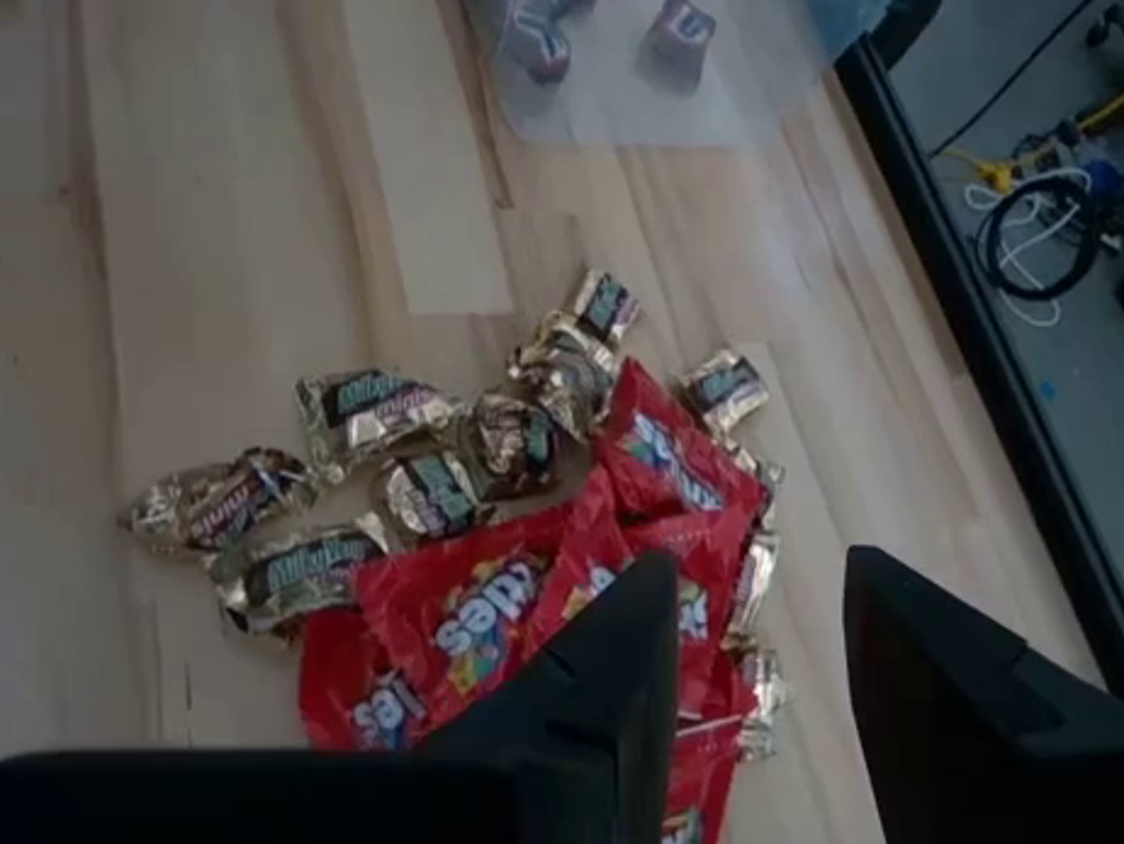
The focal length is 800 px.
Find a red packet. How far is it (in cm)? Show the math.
Location: (361, 709)
Opposite edges: (300, 679), (402, 679)
Apparent size = 402 - 300 = 102 px
Actual size ≈ 3.0 cm
Distance from the camera = focal length · actual size / apparent size = 800 · 3.0 / 102 = 23.5 cm
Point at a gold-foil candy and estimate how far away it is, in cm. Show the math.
Location: (366, 409)
Opposite edges: (307, 433), (457, 399)
Apparent size = √((457 - 307)² + (433 - 399)²) = 154 px
Actual size ≈ 4.9 cm
Distance from the camera = focal length · actual size / apparent size = 800 · 4.9 / 154 = 25.5 cm
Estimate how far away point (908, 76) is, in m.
2.26
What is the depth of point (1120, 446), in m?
1.99
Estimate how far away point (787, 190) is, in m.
0.42
